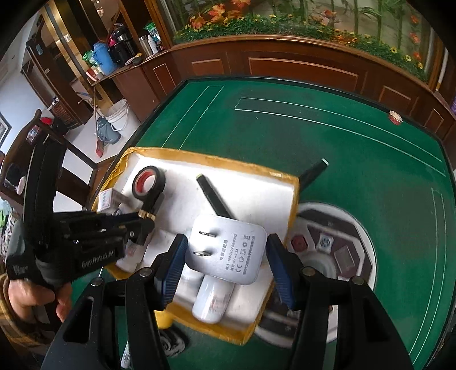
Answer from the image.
1. Which has the lower depth value, the round dice panel or the white plug adapter?
the white plug adapter
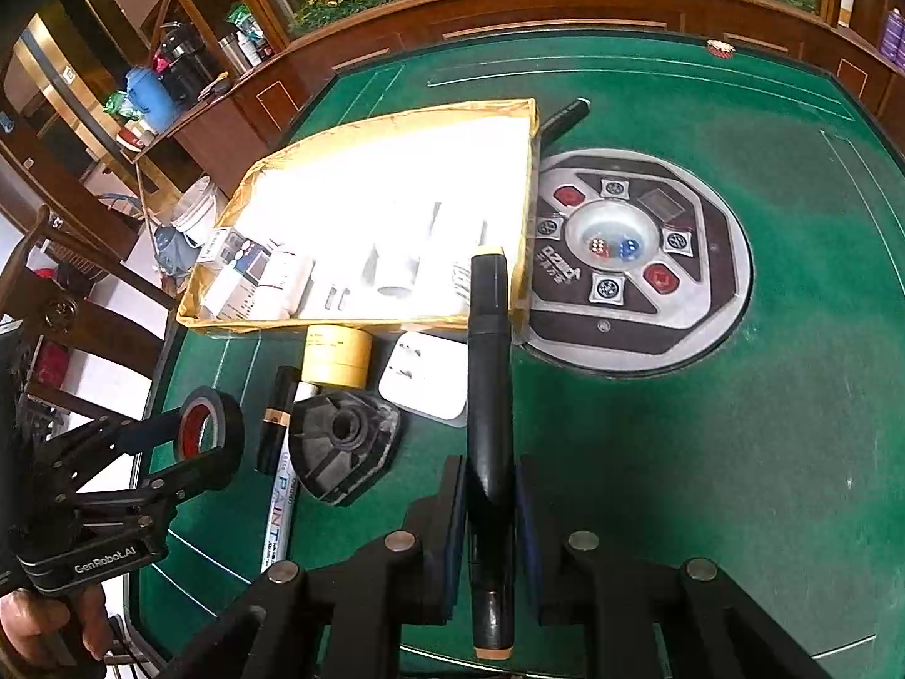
2. Which has the lower depth value, the long black marker or the round dice panel?
the long black marker
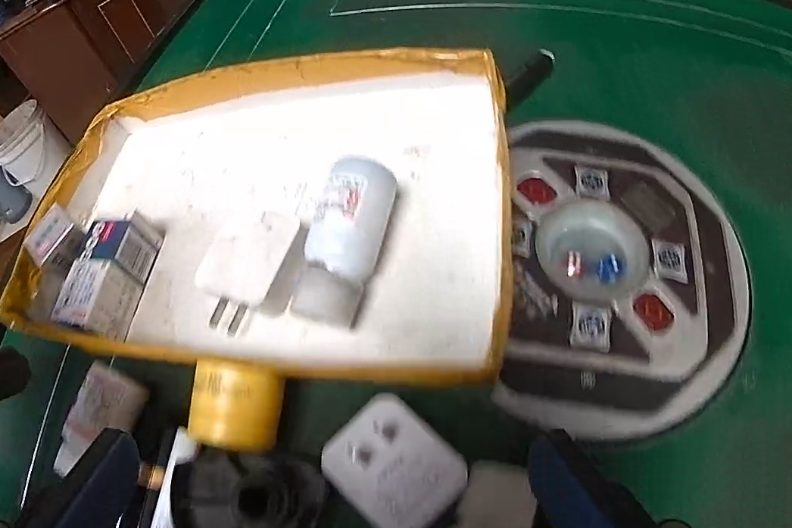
3. Which has the lower depth value, the blue-and-white medicine box or the grey-white bottle?
the grey-white bottle
